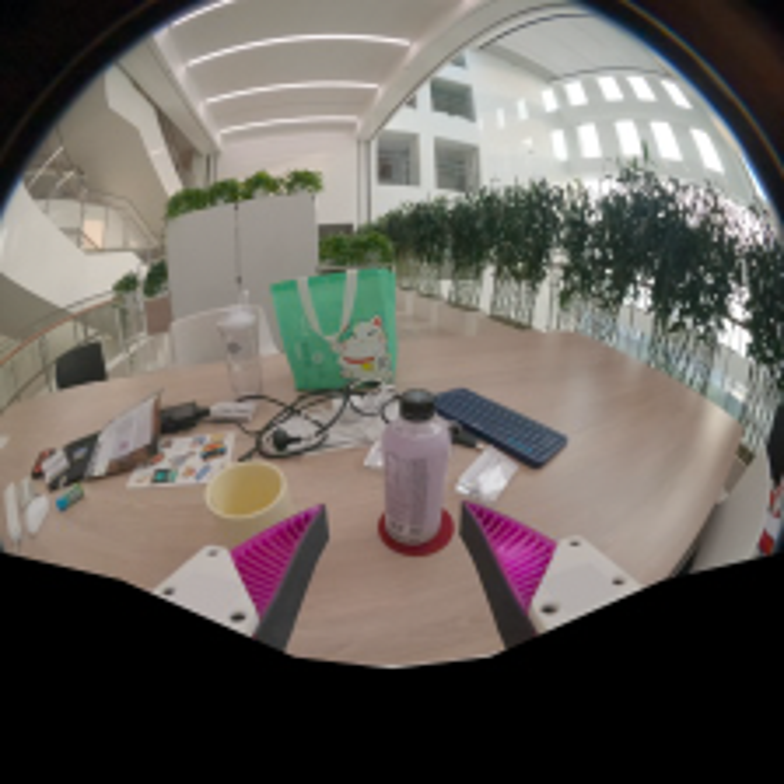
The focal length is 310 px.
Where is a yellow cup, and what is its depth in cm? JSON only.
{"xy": [250, 495], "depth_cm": 32.2}
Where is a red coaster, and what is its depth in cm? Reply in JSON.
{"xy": [446, 526], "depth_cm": 33.5}
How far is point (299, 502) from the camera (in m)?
0.371
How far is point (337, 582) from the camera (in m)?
0.263
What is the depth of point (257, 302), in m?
2.659
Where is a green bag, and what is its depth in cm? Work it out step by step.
Position in the image: (337, 330)
Opposite edges: (281, 338), (392, 322)
Size in pixels = √((392 - 281)² + (338 - 322)²) = 112 px
Actual size ≈ 24.6 cm
Depth = focal length × actual size / size in pixels = 310 × 24.6 / 112 = 68.1 cm
